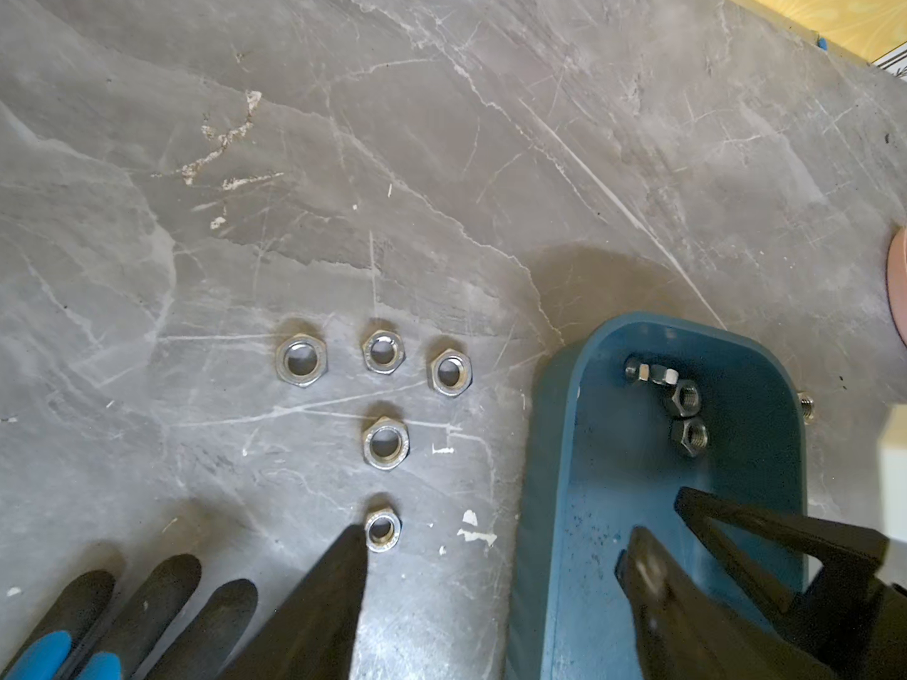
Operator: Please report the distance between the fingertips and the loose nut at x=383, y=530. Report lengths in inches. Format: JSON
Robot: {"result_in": 5.9}
